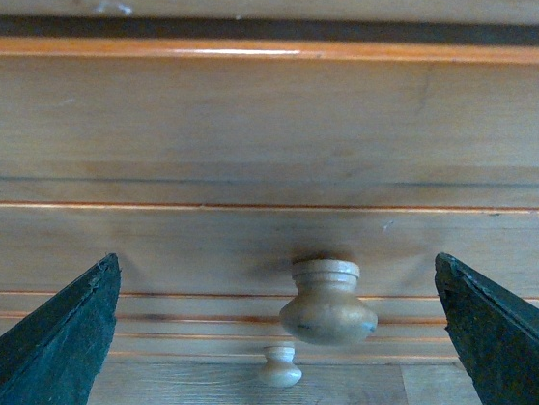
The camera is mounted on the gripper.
The planar move that aligns the end effector with the round wooden knob @ 326,315 is 14 millimetres to the right and 7 millimetres down.
In this image, the depth of the round wooden knob @ 326,315 is roughly 95 millimetres.
